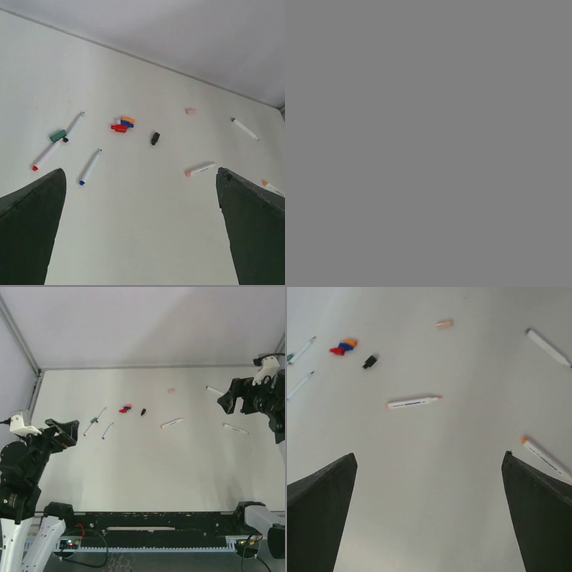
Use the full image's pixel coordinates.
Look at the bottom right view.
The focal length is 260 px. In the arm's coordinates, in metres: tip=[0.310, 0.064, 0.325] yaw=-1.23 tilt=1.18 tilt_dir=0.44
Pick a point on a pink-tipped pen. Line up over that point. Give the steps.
Pink-tipped pen: pixel (413, 402)
Where the gripper would land: (471, 486)
Error right in the image ≈ -0.107 m
Error up in the image ≈ 0.163 m
Image right, in the arm's axes = (cos(yaw), sin(yaw)) = (cos(-1.23), sin(-1.23)) = (0.334, -0.942)
Image up, in the arm's axes = (-sin(yaw), cos(yaw)) = (0.942, 0.334)
Move = error right * image right + error up * image up = -0.107 * (0.334, -0.942) + 0.163 * (0.942, 0.334) = (0.118, 0.155) m
Goal = tip + move = (0.310, 0.064) + (0.118, 0.155) = (0.428, 0.219) m
Distance to move = sqrt(0.118^2 + 0.155^2) = 0.195 m
Lined up before the move (within 0.02 m)? 0.195 >= 0.02, so no
